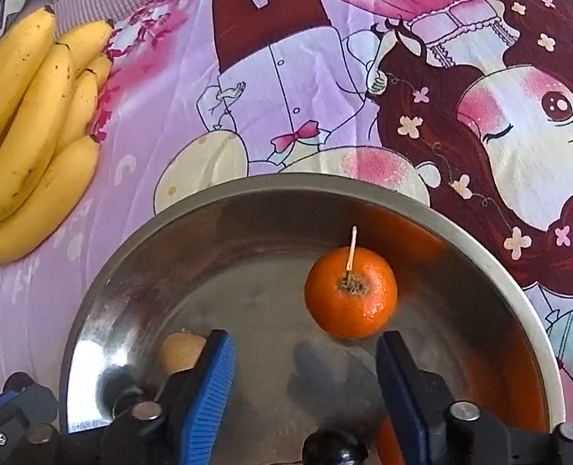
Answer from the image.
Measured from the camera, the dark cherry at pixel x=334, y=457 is 0.13 m away.
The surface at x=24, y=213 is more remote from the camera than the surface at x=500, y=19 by 0.05 m.
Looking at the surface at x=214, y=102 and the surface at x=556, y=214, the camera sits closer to the surface at x=556, y=214.
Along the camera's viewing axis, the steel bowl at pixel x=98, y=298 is 0.17 m out.
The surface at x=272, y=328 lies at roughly 0.18 m from the camera.
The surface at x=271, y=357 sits 0.17 m from the camera.
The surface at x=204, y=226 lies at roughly 0.18 m from the camera.
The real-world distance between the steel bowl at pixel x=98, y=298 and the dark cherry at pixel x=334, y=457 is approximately 0.14 m.
